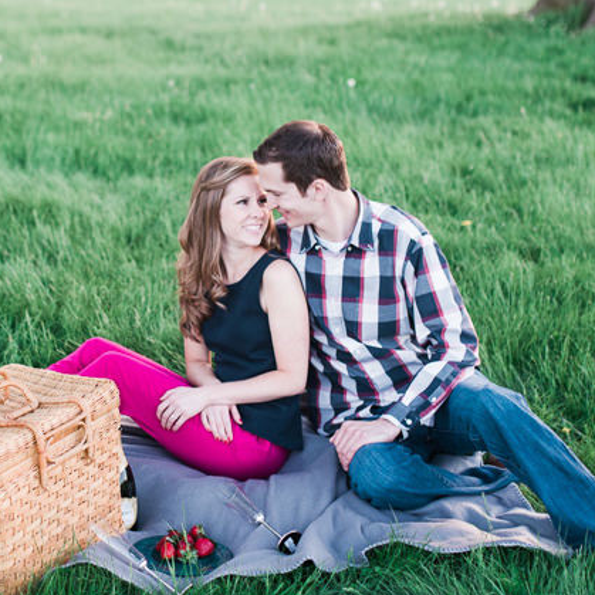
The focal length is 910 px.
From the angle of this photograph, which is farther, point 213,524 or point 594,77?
point 594,77

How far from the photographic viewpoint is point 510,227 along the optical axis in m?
5.07

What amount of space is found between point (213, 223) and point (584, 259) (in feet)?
7.74

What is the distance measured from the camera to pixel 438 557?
273cm

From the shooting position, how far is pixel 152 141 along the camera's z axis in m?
6.72

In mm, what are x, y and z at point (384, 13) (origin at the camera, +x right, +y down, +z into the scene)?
(1313, -4305, 13729)

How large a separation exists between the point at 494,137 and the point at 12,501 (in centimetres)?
505

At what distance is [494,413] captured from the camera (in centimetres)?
286

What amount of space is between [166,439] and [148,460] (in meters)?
0.10

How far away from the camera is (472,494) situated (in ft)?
9.96

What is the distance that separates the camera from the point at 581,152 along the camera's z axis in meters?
6.20

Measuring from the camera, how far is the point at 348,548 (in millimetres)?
2753

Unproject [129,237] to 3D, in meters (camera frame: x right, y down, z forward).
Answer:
(-0.96, -0.34, 5.18)

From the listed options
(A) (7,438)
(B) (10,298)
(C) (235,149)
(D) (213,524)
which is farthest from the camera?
(C) (235,149)

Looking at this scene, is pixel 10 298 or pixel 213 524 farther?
pixel 10 298

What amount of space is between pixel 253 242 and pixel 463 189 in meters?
2.91

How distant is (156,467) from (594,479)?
1496mm

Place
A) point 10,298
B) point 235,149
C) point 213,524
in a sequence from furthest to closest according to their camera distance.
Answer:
point 235,149, point 10,298, point 213,524

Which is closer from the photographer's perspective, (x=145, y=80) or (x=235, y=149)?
(x=235, y=149)

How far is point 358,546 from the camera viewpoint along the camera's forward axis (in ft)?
9.17

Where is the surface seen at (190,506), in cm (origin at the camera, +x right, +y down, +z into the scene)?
(-36, 70, 307)

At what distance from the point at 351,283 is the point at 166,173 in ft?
10.8

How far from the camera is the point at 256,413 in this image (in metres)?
3.19
